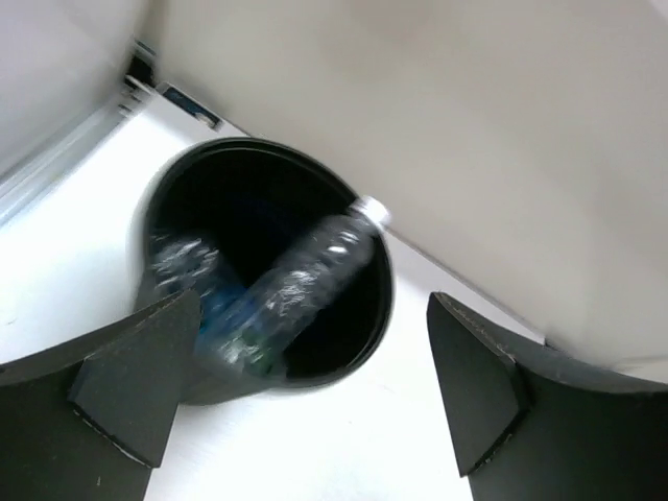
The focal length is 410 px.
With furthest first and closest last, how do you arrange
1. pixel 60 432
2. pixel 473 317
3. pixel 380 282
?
pixel 380 282 → pixel 473 317 → pixel 60 432

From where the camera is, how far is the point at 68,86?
539 mm

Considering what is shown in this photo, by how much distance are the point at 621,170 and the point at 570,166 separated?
2.60 inches

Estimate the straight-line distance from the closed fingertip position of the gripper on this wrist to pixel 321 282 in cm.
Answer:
23.5

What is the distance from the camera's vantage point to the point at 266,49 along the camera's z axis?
60.8 cm

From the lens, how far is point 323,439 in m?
0.58

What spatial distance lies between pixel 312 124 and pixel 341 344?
421mm

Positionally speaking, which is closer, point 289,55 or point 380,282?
point 380,282

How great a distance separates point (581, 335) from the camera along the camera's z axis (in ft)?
2.97

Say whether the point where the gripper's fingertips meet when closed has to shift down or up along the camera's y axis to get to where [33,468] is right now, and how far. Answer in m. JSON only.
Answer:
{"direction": "down", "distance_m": 0.020}

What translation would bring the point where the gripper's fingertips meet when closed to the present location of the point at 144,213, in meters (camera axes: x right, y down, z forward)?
(-0.131, -0.047, 0.156)

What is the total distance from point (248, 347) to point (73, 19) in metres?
0.43

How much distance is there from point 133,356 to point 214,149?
0.988ft

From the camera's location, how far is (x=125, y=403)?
9.7cm

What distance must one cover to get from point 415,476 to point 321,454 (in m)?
0.17

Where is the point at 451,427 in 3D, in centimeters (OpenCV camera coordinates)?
(3.8, 5.2, 12.3)

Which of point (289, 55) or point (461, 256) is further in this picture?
point (461, 256)

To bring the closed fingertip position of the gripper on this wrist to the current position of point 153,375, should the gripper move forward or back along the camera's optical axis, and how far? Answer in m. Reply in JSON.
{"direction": "back", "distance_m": 0.038}

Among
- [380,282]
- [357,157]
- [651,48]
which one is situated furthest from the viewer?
[357,157]

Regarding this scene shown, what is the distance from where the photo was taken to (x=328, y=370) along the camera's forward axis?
1.137 feet

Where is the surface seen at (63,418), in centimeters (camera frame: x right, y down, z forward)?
(-4.8, 3.0, 7.4)

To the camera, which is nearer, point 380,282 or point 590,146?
point 380,282

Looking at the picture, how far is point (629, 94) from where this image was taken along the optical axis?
0.50 meters

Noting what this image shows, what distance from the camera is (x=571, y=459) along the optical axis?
0.06 m

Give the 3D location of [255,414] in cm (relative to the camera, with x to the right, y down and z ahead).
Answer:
(-9.5, 21.5, 54.6)

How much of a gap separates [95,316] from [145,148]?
0.921 ft

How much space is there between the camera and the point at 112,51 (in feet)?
1.93
